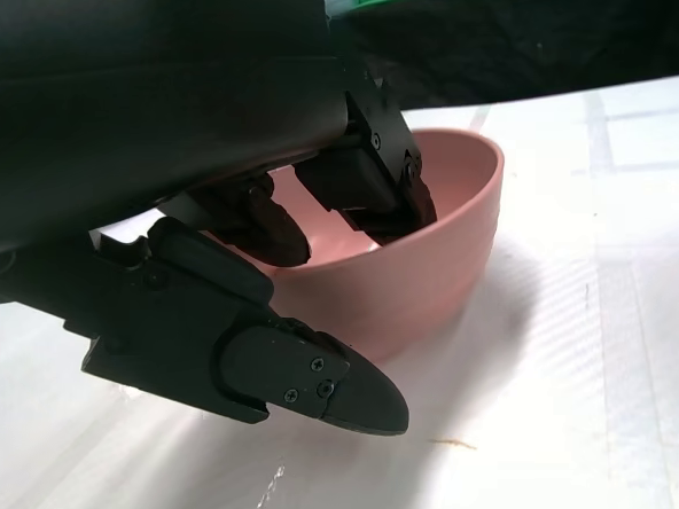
camera range to the spot at pixel x=188, y=159:
6.8 cm
camera range to the spot at pixel x=619, y=279:
17.5 cm
camera range to the spot at pixel x=176, y=493:
14.6 cm
camera range to the spot at pixel x=406, y=451:
13.6 cm
camera range to the spot at pixel x=663, y=344:
14.2 cm
camera range to the spot at pixel x=501, y=437:
13.0 cm
camera depth of the spot at pixel x=217, y=475:
14.8 cm
